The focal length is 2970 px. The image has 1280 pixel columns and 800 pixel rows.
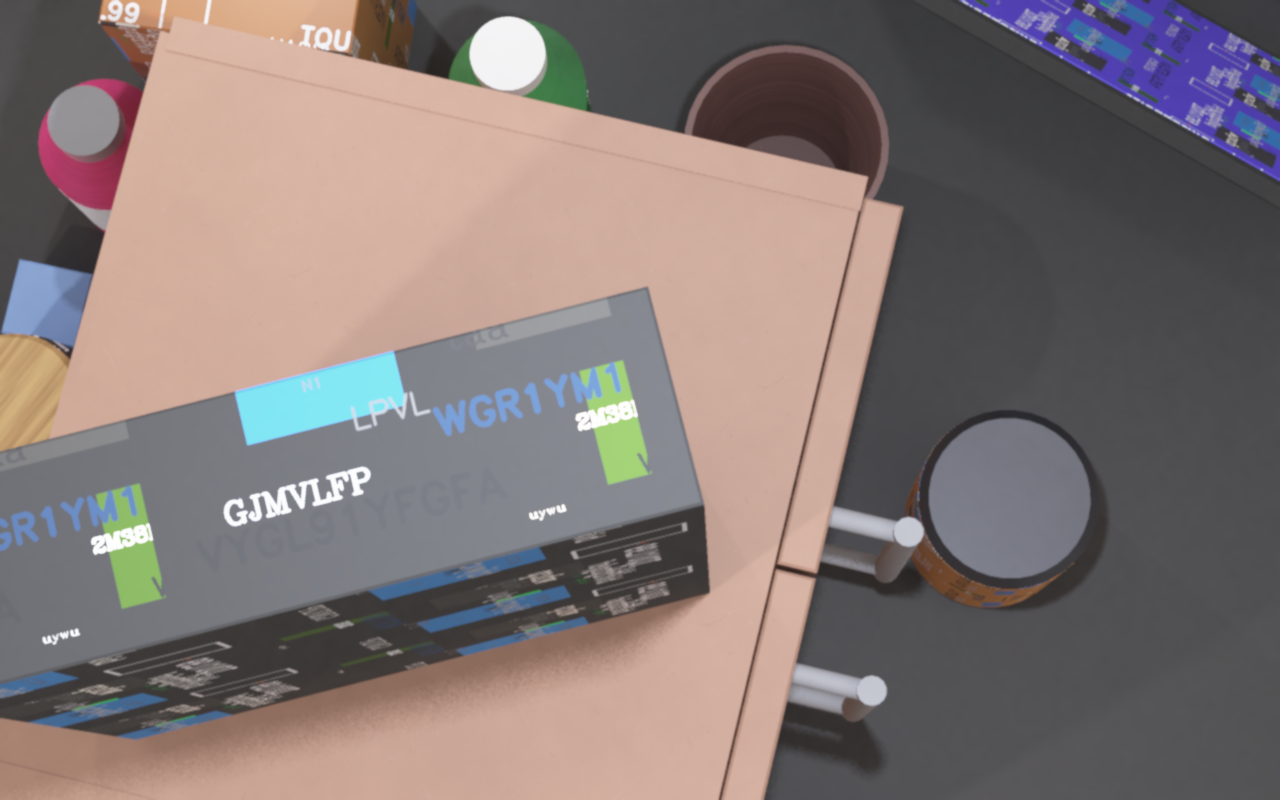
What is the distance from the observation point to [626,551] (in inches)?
32.00

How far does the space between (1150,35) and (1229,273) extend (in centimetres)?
13.5

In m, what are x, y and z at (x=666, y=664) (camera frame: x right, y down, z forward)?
(0.009, 0.091, 1.020)

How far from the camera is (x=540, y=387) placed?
0.75 m

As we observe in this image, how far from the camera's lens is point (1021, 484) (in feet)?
3.98

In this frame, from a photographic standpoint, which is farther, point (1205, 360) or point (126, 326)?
point (1205, 360)

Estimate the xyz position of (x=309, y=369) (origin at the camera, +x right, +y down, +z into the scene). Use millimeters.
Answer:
(-116, -11, 1039)

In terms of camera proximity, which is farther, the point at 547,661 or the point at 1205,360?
the point at 1205,360

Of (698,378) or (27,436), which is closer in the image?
(698,378)

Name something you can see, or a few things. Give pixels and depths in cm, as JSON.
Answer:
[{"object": "box", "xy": [347, 524], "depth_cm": 74.9}, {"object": "can", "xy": [1002, 508], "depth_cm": 121.3}]

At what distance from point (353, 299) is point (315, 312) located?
0.046ft

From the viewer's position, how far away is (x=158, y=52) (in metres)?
1.06

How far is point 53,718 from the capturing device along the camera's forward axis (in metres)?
0.87

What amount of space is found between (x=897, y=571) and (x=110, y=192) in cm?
37.0

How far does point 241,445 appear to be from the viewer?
2.469ft

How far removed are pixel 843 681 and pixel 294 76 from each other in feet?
0.97

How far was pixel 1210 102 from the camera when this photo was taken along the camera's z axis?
1.20m

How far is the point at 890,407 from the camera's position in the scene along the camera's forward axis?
1331 millimetres
